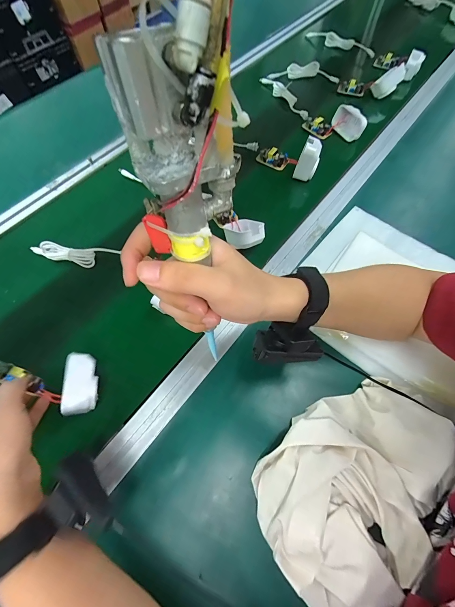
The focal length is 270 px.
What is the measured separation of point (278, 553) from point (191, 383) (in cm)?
19.5

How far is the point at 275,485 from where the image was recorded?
285mm

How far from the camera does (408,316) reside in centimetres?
30.9

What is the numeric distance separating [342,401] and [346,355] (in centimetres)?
6.4

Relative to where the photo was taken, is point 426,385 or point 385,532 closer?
point 385,532

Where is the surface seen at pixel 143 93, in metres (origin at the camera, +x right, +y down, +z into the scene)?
(-0.033, -0.082, 0.107)

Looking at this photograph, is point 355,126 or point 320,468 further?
point 355,126

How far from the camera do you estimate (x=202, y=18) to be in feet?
0.281

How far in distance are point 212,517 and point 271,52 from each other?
117.7 cm

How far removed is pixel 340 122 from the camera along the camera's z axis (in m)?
0.576

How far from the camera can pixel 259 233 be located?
0.406m

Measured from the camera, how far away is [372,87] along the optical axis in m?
0.653

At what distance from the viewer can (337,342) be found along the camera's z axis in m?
0.375

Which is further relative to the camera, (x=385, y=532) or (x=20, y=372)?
(x=20, y=372)

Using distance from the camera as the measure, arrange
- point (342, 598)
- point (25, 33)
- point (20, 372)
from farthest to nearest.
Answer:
point (25, 33), point (20, 372), point (342, 598)

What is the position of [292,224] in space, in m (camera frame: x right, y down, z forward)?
(0.173, -0.208, 0.725)

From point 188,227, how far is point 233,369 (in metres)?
0.264

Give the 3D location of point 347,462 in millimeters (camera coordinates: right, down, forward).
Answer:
(121, 161, 277)

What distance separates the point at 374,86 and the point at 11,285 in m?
0.870

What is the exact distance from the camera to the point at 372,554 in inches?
9.71

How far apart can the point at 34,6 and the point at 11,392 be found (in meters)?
2.705

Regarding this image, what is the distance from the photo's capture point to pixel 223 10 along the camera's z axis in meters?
0.093

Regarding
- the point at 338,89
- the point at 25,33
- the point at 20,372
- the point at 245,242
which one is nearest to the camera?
the point at 20,372
